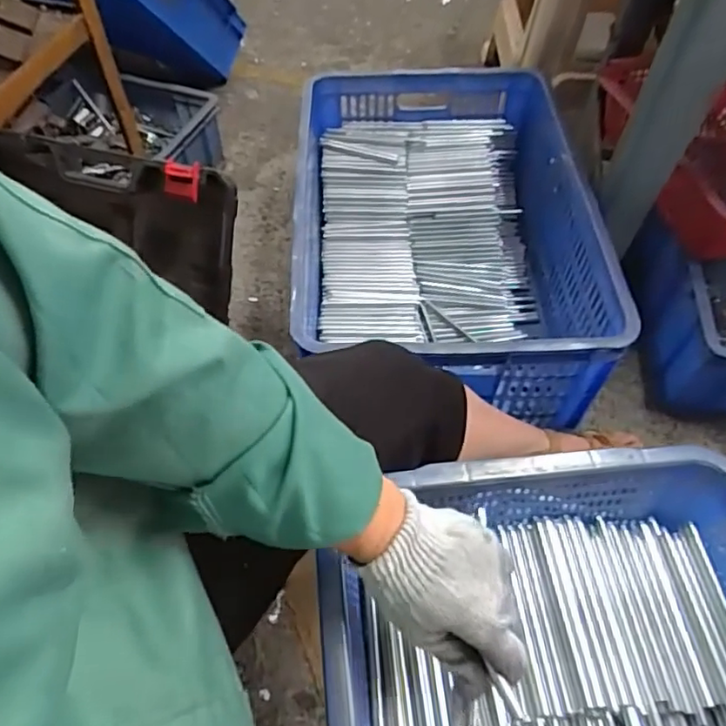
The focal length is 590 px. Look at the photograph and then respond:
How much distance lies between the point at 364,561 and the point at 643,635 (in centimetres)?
26.8

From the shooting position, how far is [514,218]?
1132mm

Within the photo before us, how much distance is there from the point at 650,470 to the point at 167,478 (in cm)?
38.3

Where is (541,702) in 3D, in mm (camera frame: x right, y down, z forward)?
(135, 256, 448)

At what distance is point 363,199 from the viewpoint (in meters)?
1.032

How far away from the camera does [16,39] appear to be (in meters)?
0.691

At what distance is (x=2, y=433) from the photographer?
209 mm

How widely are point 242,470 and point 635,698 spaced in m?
0.361

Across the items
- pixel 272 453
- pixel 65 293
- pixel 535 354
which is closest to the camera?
pixel 65 293

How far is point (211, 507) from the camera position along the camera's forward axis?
328mm

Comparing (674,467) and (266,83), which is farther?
(266,83)

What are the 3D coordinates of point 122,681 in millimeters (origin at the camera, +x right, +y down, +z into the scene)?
(-119, 157, 294)

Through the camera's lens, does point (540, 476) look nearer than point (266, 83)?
Yes

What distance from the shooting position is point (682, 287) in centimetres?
91.5

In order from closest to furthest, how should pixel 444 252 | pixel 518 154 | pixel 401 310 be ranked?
1. pixel 401 310
2. pixel 444 252
3. pixel 518 154

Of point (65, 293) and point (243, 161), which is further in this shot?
point (243, 161)

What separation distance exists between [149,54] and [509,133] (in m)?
0.899

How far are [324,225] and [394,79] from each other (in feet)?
0.942

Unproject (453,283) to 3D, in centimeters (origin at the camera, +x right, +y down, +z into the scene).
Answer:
(15.4, -13.6, 101.9)

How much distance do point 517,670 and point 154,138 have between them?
1.168 metres

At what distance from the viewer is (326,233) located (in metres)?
1.011

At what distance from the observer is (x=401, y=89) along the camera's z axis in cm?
105.8

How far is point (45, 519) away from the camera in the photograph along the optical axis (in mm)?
212
